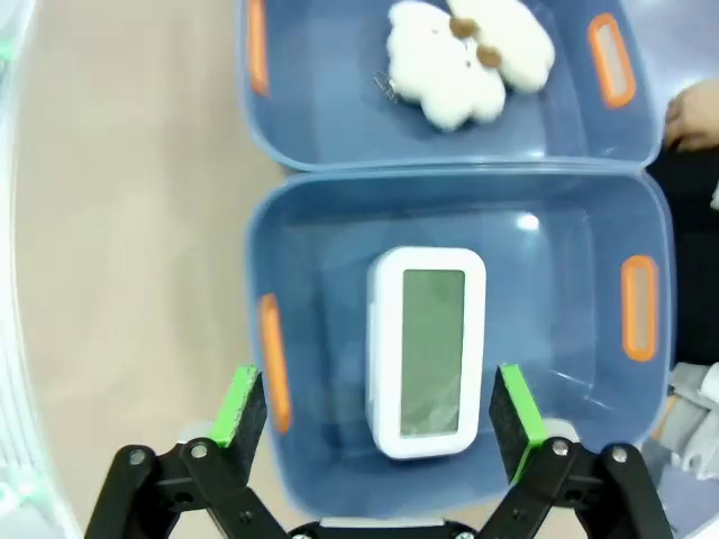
The camera is separated from point (447, 493) by 8.6 inches.
The segment joining point (203, 358) and point (401, 495) has a length of 6.8 inches.
Seen from the camera, point (176, 89) lies at a depth of 10.9 inches.
The difference in camera distance, point (197, 173) minus point (401, 495), is 2.3 inches.
The distance from the camera to point (203, 358) is 11.2 inches.
